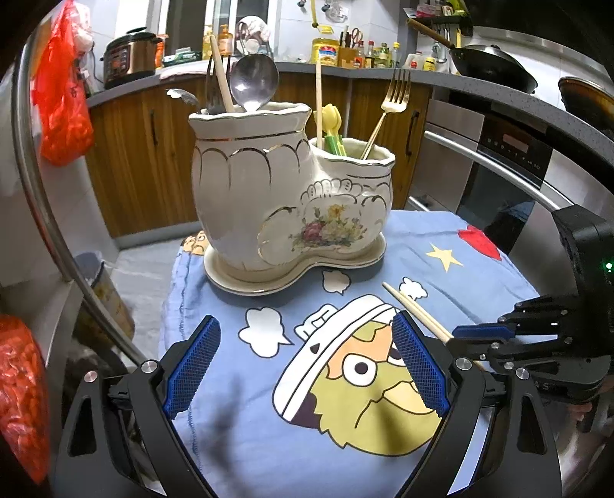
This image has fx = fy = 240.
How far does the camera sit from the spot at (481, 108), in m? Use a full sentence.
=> The camera sees the spot at (481, 108) at a depth of 0.407 metres.
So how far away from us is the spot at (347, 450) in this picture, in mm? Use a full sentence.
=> From where the picture was taken, the spot at (347, 450) is about 109 millimetres away.
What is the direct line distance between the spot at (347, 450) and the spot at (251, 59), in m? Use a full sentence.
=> The segment joining the spot at (347, 450) and the spot at (251, 59) has a length of 0.290 metres.
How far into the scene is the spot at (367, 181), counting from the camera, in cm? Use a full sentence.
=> The depth of the spot at (367, 181) is 17.0 centimetres.
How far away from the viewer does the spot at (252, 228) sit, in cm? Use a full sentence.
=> The range from the camera to the spot at (252, 228) is 14.9 centimetres.
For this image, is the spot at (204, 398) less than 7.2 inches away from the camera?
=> Yes
